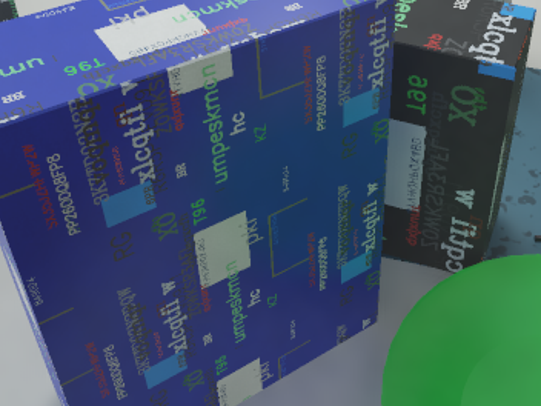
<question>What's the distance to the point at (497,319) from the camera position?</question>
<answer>About 417 mm.</answer>
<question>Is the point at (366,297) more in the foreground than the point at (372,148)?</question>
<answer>Nope.</answer>
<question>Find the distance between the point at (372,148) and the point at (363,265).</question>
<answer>About 76 mm.</answer>
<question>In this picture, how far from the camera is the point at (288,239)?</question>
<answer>About 345 mm.</answer>
